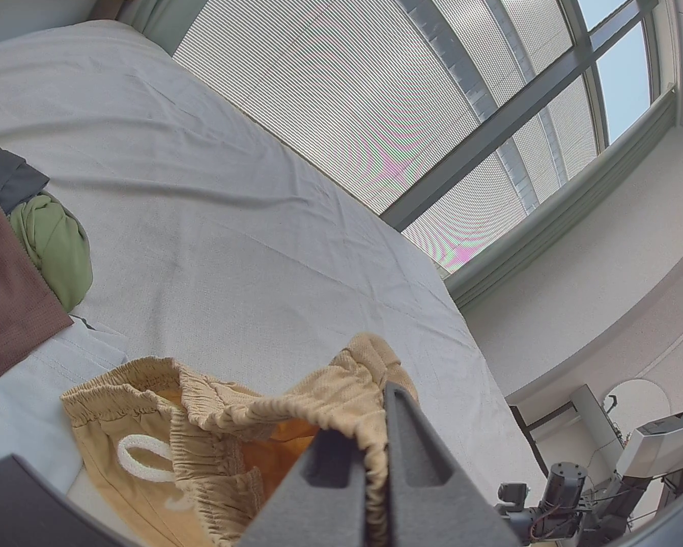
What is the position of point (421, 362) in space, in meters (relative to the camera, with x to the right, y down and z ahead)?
(0.211, 0.242, 0.673)

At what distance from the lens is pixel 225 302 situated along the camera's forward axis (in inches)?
14.64

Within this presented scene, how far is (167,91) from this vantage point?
1.793 ft

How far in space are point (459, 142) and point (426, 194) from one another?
35.8 centimetres

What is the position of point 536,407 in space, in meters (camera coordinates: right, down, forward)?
(1.682, 1.239, 1.834)

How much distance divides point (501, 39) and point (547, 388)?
2638 millimetres

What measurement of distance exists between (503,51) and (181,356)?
1.678 m

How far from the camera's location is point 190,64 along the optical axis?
769mm

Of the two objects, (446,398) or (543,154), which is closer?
(446,398)

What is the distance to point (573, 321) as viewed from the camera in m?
1.407

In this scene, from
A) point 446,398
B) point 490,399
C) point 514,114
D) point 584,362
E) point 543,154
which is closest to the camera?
point 446,398

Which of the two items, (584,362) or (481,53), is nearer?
(481,53)

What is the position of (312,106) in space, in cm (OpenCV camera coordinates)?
(-14.2, -72.2, 101.1)

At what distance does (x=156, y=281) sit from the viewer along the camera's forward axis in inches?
12.03

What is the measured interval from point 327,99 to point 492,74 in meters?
0.880

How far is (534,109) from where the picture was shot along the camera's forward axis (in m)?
1.014

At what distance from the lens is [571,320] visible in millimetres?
1418

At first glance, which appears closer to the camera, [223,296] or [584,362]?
[223,296]

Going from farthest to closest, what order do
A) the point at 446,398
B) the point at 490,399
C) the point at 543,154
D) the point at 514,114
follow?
the point at 543,154 > the point at 514,114 > the point at 490,399 > the point at 446,398

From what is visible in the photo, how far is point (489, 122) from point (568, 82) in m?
0.549

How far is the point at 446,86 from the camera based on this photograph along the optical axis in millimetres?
1024

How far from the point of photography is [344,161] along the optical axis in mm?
1237

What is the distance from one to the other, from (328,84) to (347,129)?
0.752 feet
